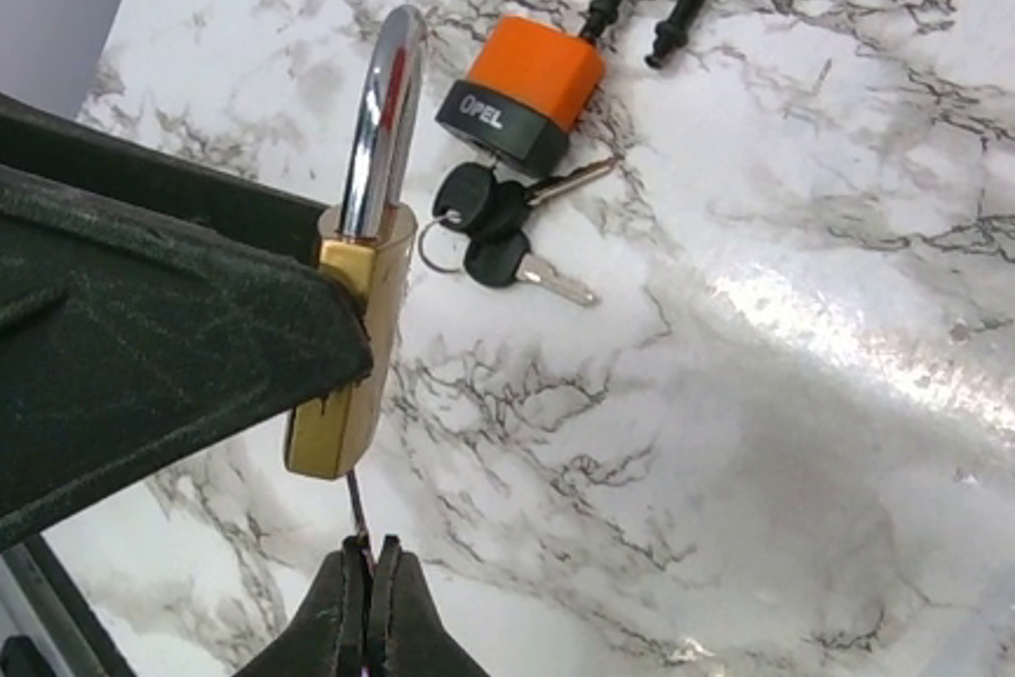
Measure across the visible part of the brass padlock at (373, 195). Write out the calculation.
Physical span ≈ 5.8 cm
Edges: (320, 478), (410, 7)
Span in the image = √((410 − 320)² + (478 − 7)²) = 480 px
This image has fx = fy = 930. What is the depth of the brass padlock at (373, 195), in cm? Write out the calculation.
Depth = focal length × physical span ÷ span in the image = 930 × 5.8 ÷ 480 = 11.2 cm
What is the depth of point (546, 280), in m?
0.30
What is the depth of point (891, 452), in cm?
23.0
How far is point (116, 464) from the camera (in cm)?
11.2
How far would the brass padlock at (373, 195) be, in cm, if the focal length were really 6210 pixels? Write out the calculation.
Depth = focal length × physical span ÷ span in the image = 6210 × 5.8 ÷ 480 = 75.0 cm
